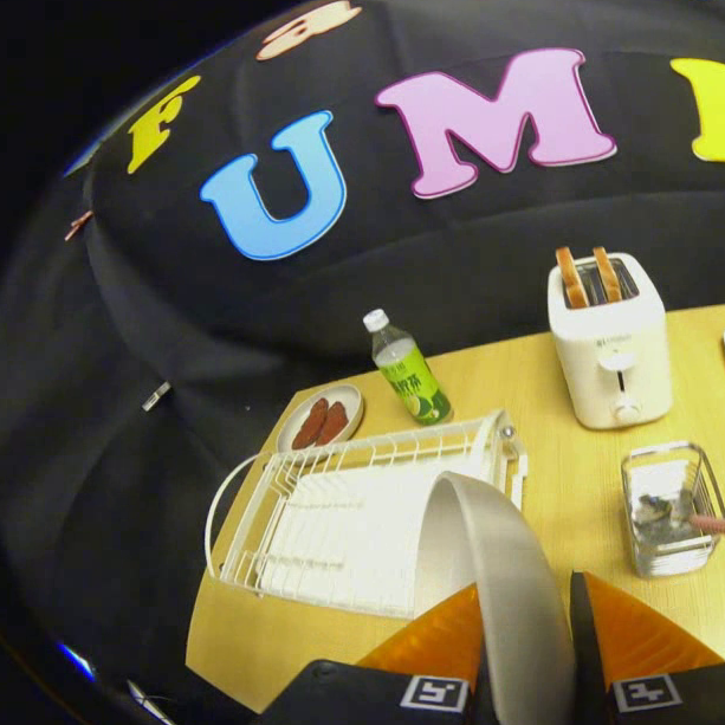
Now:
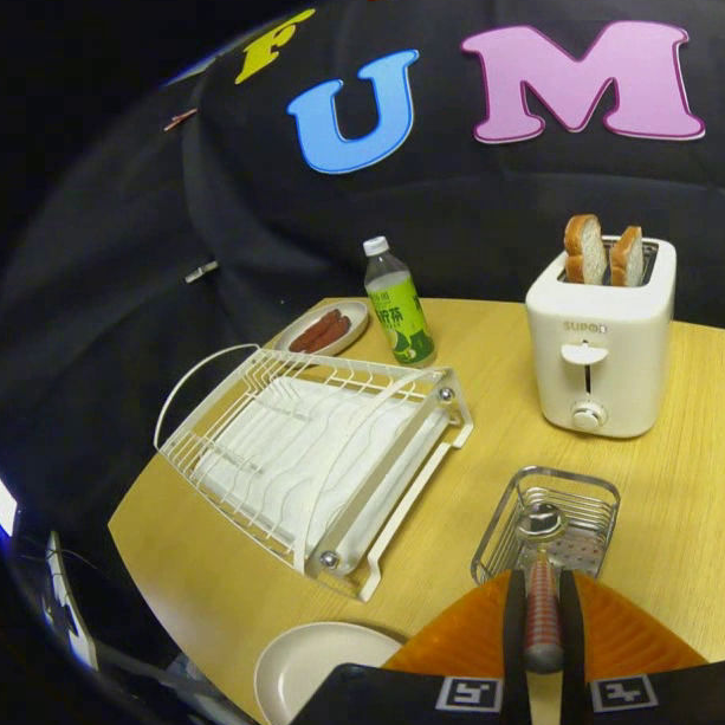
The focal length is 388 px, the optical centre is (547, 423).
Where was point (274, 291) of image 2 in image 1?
[237, 399]
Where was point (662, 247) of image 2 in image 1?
[625, 259]
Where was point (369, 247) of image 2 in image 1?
[372, 323]
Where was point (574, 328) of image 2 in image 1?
[605, 343]
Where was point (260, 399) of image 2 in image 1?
[293, 501]
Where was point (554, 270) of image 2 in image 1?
[558, 301]
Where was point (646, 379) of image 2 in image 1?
[664, 365]
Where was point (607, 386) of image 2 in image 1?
[638, 381]
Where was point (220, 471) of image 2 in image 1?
[287, 578]
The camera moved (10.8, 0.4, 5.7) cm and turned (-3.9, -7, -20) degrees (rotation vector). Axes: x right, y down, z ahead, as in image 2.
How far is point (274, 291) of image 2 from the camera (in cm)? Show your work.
In image 1: (237, 399)
Lens distortion: too large to triangulate
Depth ≈ 77.7 cm
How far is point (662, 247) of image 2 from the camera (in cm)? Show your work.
In image 1: (625, 259)
Lens distortion: too large to triangulate
Depth ≈ 36.2 cm
